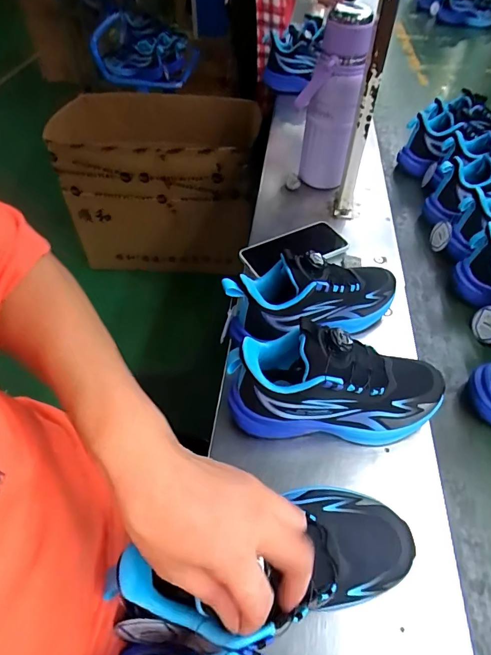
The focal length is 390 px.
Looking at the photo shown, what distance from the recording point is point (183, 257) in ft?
5.171

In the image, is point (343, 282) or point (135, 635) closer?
point (135, 635)

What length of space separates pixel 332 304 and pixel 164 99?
5.372ft

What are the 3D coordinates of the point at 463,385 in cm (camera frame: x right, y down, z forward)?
(27.2, 7.2, 48.8)

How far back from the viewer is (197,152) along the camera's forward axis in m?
1.217

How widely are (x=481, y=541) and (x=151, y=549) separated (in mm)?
343

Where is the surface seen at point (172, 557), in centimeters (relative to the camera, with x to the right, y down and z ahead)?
(-3.9, 12.5, 21.4)

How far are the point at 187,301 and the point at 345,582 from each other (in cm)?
154.1

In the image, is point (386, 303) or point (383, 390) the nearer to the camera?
point (383, 390)

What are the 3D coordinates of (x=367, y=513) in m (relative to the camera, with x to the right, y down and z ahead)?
(0.101, 0.153, 0.323)

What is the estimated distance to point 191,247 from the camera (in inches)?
59.82

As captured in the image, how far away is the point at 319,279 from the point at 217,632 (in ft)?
1.054

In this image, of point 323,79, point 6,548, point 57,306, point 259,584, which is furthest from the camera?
point 323,79

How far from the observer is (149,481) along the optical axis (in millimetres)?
218

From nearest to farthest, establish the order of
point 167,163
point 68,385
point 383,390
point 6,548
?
point 6,548 < point 68,385 < point 383,390 < point 167,163

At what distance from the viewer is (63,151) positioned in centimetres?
129.7

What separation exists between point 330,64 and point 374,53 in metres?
0.076

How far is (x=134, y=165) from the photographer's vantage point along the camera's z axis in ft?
4.188

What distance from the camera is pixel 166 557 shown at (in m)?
0.214

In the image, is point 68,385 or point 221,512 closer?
point 221,512

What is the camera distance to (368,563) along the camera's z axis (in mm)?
299

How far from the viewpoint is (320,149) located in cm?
66.0

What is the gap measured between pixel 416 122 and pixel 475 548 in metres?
0.700
